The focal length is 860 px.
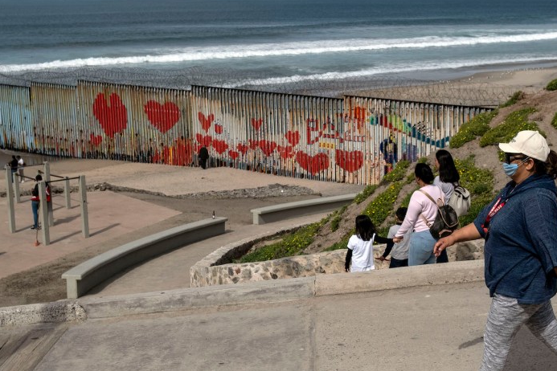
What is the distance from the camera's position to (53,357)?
6510 millimetres

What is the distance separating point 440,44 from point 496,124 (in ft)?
209

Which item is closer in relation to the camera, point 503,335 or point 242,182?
point 503,335

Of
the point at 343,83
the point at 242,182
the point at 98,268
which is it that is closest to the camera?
the point at 98,268

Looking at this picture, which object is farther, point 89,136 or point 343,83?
point 343,83

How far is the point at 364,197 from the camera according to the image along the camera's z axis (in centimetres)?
1366

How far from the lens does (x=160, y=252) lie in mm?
14569

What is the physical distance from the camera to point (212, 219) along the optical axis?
16302mm

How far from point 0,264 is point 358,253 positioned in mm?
8712

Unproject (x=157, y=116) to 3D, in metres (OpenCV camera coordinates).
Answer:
(-3.88, -2.19, 27.64)

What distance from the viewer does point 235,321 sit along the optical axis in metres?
6.95

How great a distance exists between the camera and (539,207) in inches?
179

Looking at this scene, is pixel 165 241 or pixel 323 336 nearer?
pixel 323 336

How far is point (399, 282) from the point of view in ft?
24.3

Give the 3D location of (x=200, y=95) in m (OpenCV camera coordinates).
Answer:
(-2.37, -2.75, 26.32)

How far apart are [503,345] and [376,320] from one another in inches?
78.3

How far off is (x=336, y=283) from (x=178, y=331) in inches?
56.6

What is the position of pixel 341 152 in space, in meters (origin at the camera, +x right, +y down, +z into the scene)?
(1.66, -0.88, 22.78)

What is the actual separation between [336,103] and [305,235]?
9845mm

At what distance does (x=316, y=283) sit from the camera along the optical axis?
7.39 meters

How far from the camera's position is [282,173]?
2437 cm

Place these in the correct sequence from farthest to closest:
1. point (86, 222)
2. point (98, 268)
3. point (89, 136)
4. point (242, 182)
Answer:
1. point (89, 136)
2. point (242, 182)
3. point (86, 222)
4. point (98, 268)

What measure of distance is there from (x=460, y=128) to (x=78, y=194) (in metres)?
10.4
